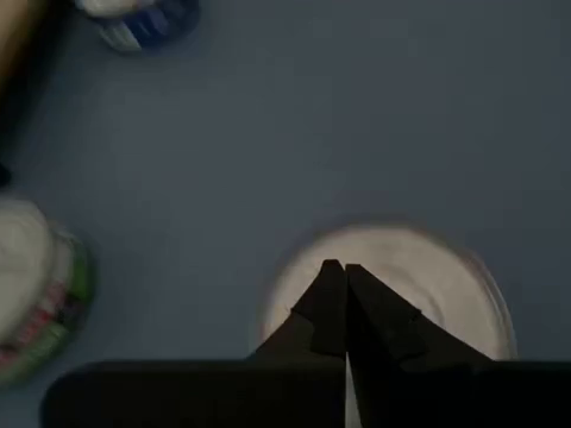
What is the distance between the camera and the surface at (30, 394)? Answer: 18 centimetres
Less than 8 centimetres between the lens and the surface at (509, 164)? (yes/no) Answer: no
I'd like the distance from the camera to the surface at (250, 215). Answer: 20 centimetres
